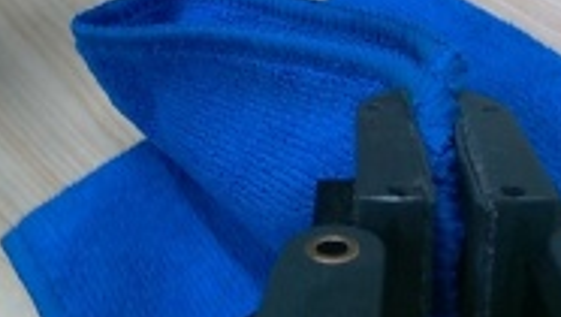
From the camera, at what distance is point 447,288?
0.08 m

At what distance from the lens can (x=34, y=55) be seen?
0.27 metres

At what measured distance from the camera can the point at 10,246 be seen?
18.4 centimetres

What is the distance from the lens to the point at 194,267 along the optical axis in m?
0.16

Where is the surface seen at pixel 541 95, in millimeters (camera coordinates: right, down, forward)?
(70, -17, 168)

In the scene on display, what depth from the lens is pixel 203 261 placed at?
155mm

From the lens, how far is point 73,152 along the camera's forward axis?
0.773ft

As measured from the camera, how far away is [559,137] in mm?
159

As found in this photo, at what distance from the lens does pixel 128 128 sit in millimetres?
236

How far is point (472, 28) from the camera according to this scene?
186 millimetres
